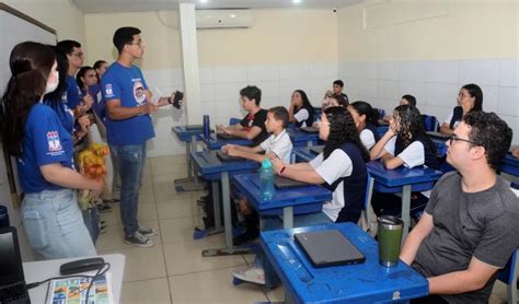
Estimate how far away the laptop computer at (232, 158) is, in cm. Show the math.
Edges: (215, 152), (245, 161)
True span ≈ 22.3 cm
Span in the image = √((245 − 215)² + (161 − 152)²) = 31 px
Focal length ≈ 420 px
Distance = focal length × true span / span in the image = 420 × 22.3 / 31 = 302.1 cm
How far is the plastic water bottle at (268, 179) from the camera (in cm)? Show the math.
Edges: (266, 158), (267, 200)
True span ≈ 23.0 cm
Span in the image = √((267 − 266)² + (200 − 158)²) = 42 px
Distance = focal length × true span / span in the image = 420 × 23.0 / 42 = 230.0 cm
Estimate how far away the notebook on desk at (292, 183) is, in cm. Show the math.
Edges: (274, 176), (307, 185)
True span ≈ 18.5 cm
Span in the image = √((307 − 274)² + (185 − 176)²) = 34 px
Distance = focal length × true span / span in the image = 420 × 18.5 / 34 = 228.5 cm
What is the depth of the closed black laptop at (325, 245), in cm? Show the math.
Edges: (294, 234), (365, 259)
True span ≈ 25.3 cm
Span in the image = √((365 − 294)² + (259 − 234)²) = 75 px
Distance = focal length × true span / span in the image = 420 × 25.3 / 75 = 141.7 cm
